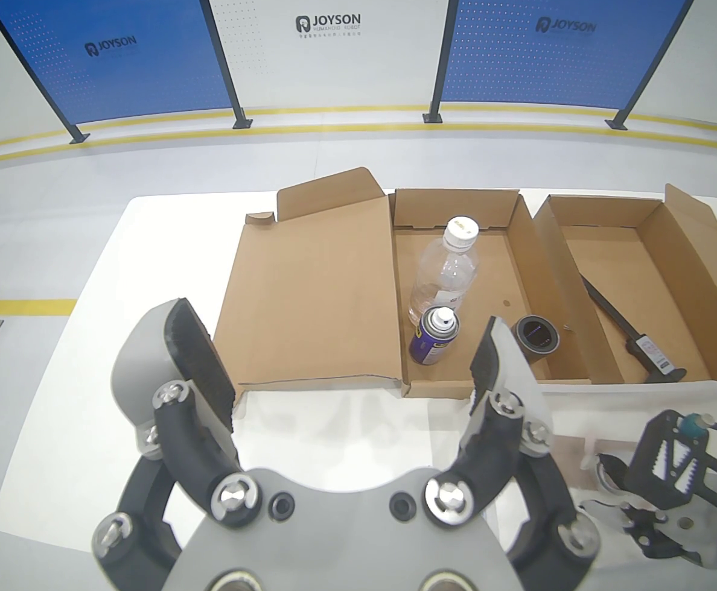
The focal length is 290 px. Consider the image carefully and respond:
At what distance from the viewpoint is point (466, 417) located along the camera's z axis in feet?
1.206

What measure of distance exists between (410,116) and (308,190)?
2171mm

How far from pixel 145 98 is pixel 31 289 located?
1.649 meters

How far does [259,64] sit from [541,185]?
6.729 ft

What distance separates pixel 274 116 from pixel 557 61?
81.28 inches

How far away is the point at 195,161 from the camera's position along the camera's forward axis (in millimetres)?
1988

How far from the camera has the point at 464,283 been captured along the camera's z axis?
1.050 feet

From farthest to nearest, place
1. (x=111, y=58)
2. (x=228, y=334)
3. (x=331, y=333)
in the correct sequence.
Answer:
(x=111, y=58)
(x=228, y=334)
(x=331, y=333)

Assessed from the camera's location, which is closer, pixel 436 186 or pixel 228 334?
pixel 228 334

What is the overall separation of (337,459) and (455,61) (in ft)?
8.247

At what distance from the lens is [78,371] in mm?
390

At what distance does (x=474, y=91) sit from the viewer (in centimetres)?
213.2

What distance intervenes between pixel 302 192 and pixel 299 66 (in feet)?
6.819

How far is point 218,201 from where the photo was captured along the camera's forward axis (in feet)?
1.865

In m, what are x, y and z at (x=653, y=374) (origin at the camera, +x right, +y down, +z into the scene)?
(0.404, 0.106, 0.381)

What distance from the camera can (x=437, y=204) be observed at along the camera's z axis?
49.1 centimetres

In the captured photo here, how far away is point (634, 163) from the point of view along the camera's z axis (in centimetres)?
199.1

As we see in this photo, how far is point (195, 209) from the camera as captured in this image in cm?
55.9

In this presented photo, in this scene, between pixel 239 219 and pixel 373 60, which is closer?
pixel 239 219

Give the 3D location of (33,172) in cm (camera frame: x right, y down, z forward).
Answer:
(-260.0, -99.5, 200.6)

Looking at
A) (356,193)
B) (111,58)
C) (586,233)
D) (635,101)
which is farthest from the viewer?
(635,101)

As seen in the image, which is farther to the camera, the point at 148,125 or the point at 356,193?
the point at 148,125

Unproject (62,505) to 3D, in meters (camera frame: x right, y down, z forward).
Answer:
(-0.369, 0.262, 0.299)
